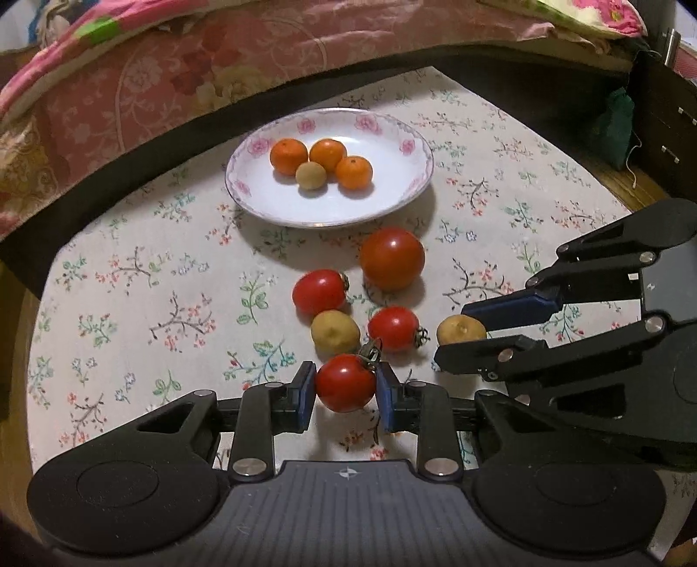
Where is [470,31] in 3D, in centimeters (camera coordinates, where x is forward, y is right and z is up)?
(35.1, 18.7, 40.4)

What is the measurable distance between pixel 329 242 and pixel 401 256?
0.072 meters

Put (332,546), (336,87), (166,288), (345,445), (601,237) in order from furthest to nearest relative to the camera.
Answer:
1. (336,87)
2. (166,288)
3. (345,445)
4. (601,237)
5. (332,546)

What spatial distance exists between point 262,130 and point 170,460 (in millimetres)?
316

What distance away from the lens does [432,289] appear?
0.226 metres

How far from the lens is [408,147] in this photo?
28.2 cm

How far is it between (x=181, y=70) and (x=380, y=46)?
0.242 metres

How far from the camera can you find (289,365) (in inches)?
7.80

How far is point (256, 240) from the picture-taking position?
0.253 metres

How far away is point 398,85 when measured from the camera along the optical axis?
0.370m

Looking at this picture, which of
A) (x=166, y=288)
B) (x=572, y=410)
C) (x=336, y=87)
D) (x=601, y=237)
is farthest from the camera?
(x=336, y=87)

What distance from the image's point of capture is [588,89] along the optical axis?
61.7 centimetres

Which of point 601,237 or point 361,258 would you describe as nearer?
point 601,237

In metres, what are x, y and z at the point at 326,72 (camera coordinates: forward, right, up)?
(0.322, -0.026, 0.265)

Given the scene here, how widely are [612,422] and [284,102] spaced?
15.69 inches

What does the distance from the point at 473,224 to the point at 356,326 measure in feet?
0.474

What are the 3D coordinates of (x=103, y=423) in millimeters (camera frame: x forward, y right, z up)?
(168, -173, -91)

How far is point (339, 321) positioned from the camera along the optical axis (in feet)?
0.615

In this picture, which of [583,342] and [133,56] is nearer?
[583,342]

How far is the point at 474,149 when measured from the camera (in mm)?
319

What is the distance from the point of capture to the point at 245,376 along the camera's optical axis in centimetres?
19.2

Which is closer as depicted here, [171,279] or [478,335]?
[478,335]

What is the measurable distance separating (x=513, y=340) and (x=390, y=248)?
103mm
